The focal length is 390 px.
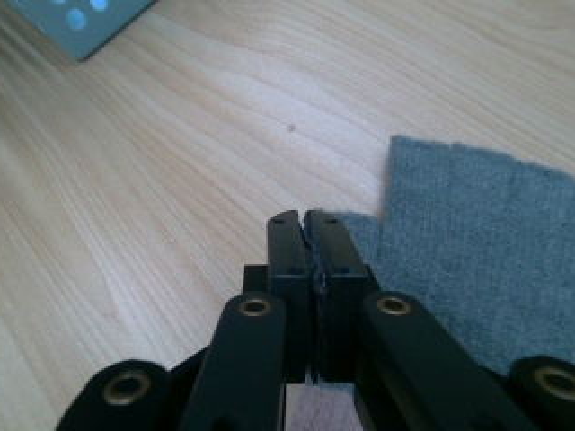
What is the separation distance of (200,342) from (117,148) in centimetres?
10.3

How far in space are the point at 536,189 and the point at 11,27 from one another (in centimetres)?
29.2

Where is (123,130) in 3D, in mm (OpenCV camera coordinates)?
(-82, -43, 191)

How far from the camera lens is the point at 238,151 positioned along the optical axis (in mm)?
180

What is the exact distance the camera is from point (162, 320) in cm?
15.5

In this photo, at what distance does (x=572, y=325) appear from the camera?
0.14m

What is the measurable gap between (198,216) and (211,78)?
0.08 m

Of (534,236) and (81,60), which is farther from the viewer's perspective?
(81,60)

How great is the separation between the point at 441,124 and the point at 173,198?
0.405 ft

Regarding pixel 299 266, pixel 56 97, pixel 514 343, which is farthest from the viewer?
pixel 56 97

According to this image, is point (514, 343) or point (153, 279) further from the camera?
point (153, 279)

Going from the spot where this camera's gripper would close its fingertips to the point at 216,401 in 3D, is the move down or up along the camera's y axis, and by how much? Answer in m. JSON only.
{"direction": "down", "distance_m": 0.017}

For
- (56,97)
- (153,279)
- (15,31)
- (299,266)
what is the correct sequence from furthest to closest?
(15,31), (56,97), (153,279), (299,266)

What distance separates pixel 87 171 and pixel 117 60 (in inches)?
2.69

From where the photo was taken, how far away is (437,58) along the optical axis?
0.616 ft

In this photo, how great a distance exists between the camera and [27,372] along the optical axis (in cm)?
15.3

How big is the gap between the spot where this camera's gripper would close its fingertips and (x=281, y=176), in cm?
6.5

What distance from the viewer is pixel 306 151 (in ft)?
0.58

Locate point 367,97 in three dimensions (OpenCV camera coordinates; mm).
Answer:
(37, -55, 184)

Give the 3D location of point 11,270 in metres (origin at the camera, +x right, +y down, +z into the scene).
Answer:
(-0.125, 0.025, 0.170)

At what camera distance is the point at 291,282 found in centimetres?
7.5

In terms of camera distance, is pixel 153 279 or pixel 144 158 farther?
pixel 144 158

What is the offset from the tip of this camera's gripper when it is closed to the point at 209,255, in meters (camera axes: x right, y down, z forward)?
(-0.036, 0.011, 0.050)

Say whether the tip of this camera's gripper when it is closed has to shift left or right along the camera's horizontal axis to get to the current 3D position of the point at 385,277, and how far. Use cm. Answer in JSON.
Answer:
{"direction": "right", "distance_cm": 3.4}

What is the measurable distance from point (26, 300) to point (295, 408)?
0.12 m

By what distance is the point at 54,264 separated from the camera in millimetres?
169

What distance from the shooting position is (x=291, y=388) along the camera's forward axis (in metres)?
0.14
